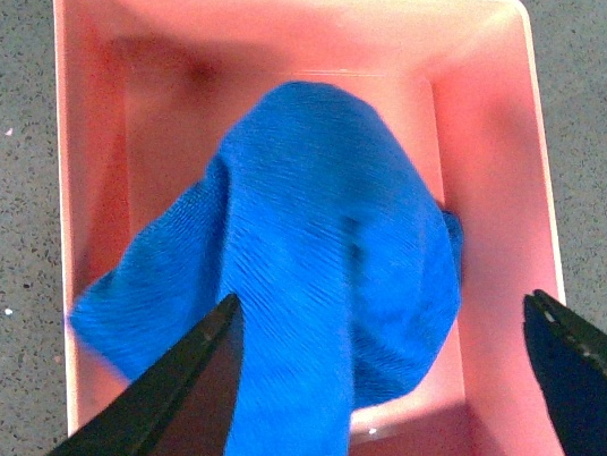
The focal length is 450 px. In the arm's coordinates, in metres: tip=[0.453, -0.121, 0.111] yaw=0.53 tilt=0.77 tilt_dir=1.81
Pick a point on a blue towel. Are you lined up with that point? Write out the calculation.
Blue towel: pixel (326, 254)
Spot straight below the gripper: (296, 300)
Gap right in the image ≈ 0.012 m
Gap up in the image ≈ 0.019 m
Image right, in the arm's axes = (cos(yaw), sin(yaw)) = (cos(0.53), sin(0.53)) = (0.863, 0.506)
Image up, in the arm's axes = (-sin(yaw), cos(yaw)) = (-0.506, 0.863)
Move = gap right × image right + gap up × image up = 0.012 × (0.863, 0.506) + 0.019 × (-0.506, 0.863) = (0.001, 0.022) m
Target = tip + move = (0.453, -0.121) + (0.001, 0.022) = (0.454, -0.099) m
Distance to move = √(0.001² + 0.022²) = 0.022 m
Lined up (within 0.02 m)? 0.022 ≥ 0.02, so no
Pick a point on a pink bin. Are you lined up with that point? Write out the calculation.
Pink bin: pixel (281, 17)
Spot straight below the gripper: (296, 300)
Gap right in the image ≈ -0.006 m
Gap up in the image ≈ 0.154 m
Image right, in the arm's axes = (cos(yaw), sin(yaw)) = (cos(0.53), sin(0.53)) = (0.863, 0.506)
Image up, in the arm's axes = (-sin(yaw), cos(yaw)) = (-0.506, 0.863)
Move = gap right × image right + gap up × image up = -0.006 × (0.863, 0.506) + 0.154 × (-0.506, 0.863) = (-0.083, 0.130) m
Target = tip + move = (0.453, -0.121) + (-0.083, 0.130) = (0.370, 0.009) m
Distance to move = √((-0.083)² + 0.130²) = 0.154 m
Lined up (within 0.02 m)? 0.154 ≥ 0.02, so no
